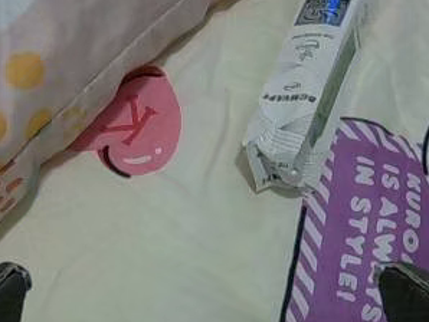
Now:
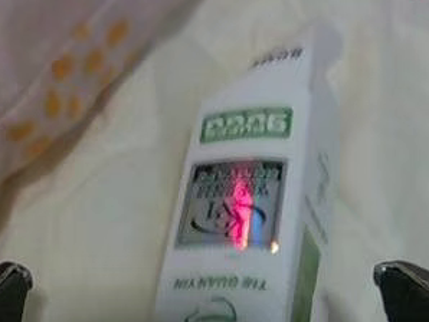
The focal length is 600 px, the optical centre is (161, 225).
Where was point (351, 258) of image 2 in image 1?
[374, 57]
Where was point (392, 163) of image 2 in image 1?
[403, 25]
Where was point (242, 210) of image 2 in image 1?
[328, 13]
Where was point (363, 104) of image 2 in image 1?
[393, 0]
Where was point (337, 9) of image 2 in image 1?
out of view
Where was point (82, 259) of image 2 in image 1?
[245, 40]
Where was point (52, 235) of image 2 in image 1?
[232, 29]
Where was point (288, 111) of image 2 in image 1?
out of view
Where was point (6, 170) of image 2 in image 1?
out of view
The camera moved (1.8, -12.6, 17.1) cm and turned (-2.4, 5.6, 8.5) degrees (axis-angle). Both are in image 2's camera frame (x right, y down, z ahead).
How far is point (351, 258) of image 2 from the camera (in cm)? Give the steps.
Match in image 1: (374, 57)
Lens distortion: small
With the camera's turn undone = (374, 57) rotated by (2.4, -5.6, -8.5) degrees = (284, 10)
Disparity in y = 10 - 258 = -248 px
Pixels from centre = 10 - 225 = -215 px
Depth = (focal length * move down - pixels from centre * move ahead) / disparity = (600 * (-12.6) - (-215) * 17.1) / (-248) = (-7560 - (-3676.5)) / (-248) = -3883.5 / (-248) = 15.7 cm
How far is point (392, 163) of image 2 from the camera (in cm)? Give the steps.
Match in image 1: (403, 25)
Lens distortion: small
With the camera's turn undone = (403, 25) rotated by (2.4, -5.6, -8.5) degrees = (308, -25)
Disparity in y = -25 - 163 = -188 px
Pixels from centre = -25 - 225 = -250 px
Depth = (focal length * move down - pixels from centre * move ahead) / disparity = (600 * (-12.6) - (-250) * 17.1) / (-188) = (-7560 - (-4275)) / (-188) = -3285 / (-188) = 17.5 cm
